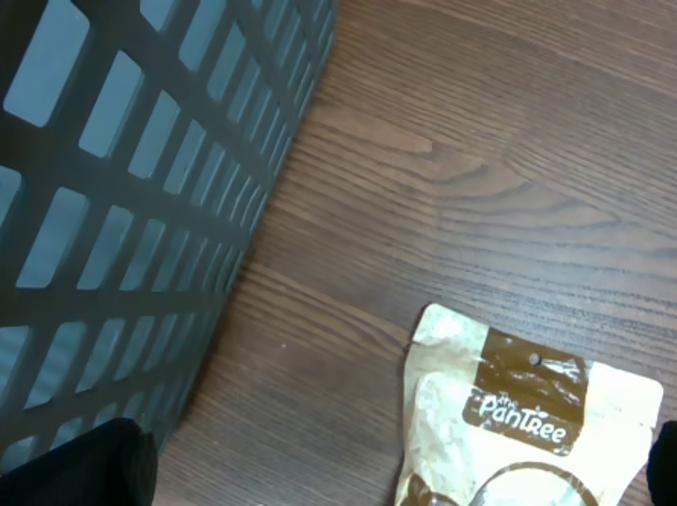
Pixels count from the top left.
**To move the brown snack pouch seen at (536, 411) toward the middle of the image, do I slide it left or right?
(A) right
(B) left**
(B) left

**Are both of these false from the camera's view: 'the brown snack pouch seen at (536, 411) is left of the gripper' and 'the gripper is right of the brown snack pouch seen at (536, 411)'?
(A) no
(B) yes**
(B) yes

